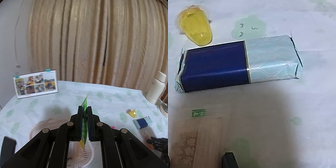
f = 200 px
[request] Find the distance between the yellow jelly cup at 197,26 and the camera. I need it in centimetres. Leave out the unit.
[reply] 23
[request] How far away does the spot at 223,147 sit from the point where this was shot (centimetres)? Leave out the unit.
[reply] 13
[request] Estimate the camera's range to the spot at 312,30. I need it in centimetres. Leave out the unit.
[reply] 23
